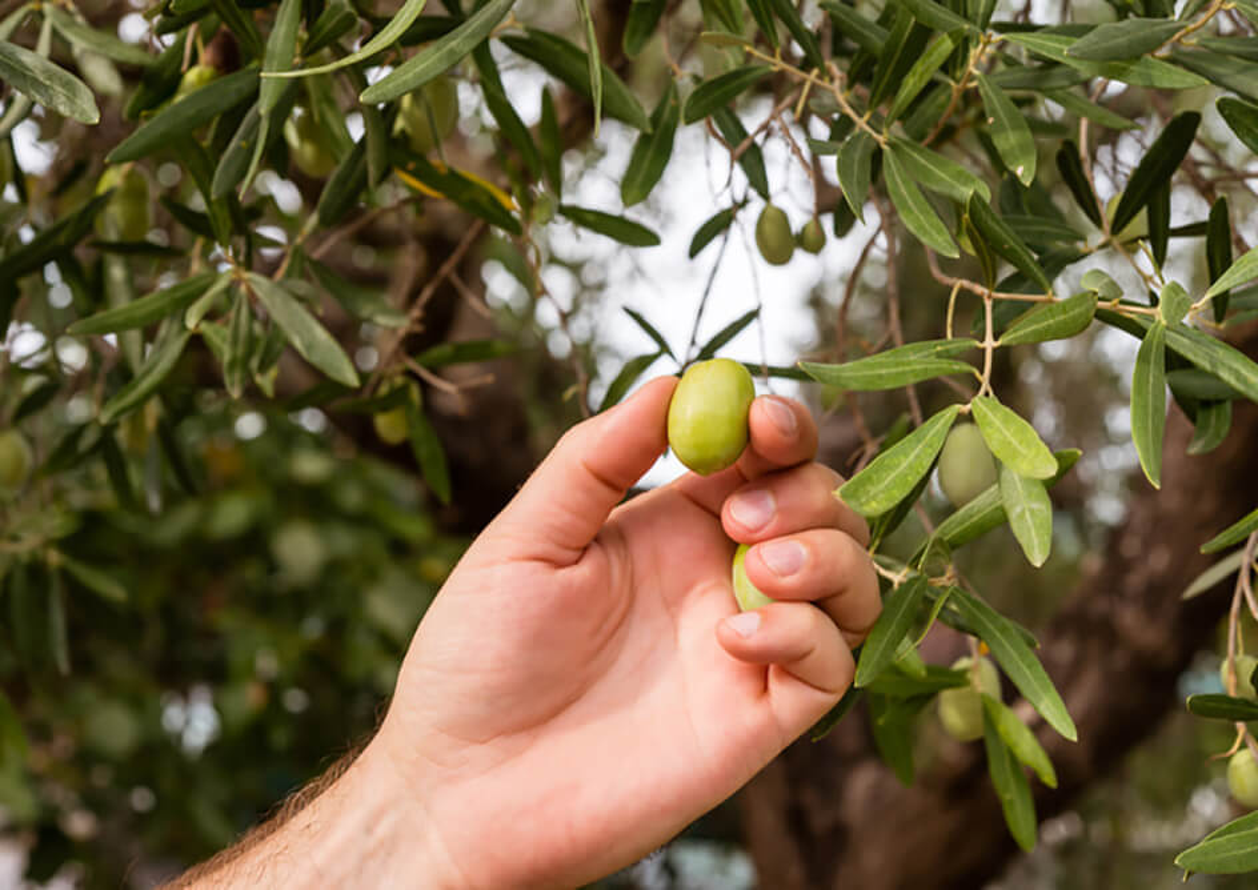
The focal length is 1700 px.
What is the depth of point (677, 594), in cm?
45.5
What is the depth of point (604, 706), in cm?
44.9
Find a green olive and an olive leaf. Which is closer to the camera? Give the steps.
Green olive: pixel (710, 415), depth ≈ 38.4 cm
Olive leaf: pixel (1010, 786), depth ≈ 46.9 cm
Comparison: 38.4 < 46.9
Closer to the camera: green olive
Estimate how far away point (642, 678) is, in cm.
44.8
